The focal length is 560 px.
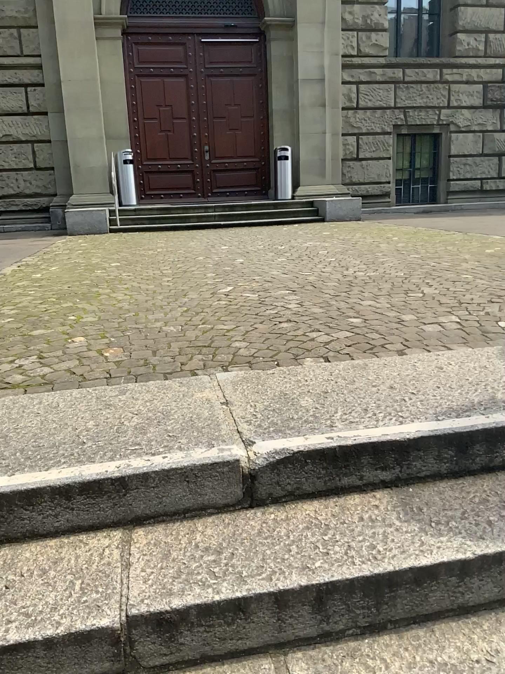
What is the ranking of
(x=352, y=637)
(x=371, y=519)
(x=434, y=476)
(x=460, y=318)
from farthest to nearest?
1. (x=460, y=318)
2. (x=434, y=476)
3. (x=371, y=519)
4. (x=352, y=637)

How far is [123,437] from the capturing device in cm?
166

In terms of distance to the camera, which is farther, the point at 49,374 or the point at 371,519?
the point at 49,374

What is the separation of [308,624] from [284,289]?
278cm

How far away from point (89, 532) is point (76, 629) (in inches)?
12.9

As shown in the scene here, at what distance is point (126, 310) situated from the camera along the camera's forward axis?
3.38 metres

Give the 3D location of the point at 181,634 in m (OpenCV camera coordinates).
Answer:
(-0.14, 0.62, 1.15)

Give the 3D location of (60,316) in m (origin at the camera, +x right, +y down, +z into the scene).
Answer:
(-1.13, -0.08, 3.31)

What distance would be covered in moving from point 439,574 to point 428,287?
265 cm

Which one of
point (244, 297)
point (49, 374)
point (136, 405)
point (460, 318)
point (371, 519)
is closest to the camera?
point (371, 519)

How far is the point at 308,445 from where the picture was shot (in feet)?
5.00

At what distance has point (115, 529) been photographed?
144 cm

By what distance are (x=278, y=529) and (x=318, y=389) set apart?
25.9 inches

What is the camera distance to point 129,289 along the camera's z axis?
406cm

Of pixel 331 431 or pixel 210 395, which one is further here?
pixel 210 395

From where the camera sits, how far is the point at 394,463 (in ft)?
5.03

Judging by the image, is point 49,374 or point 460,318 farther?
point 460,318

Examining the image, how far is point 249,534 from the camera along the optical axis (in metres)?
1.40

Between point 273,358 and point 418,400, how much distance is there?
69 cm

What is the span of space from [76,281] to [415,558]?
149 inches

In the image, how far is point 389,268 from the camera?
439 centimetres

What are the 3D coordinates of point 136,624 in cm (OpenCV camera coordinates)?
(-23, 60, 114)

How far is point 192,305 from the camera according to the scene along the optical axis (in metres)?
3.45
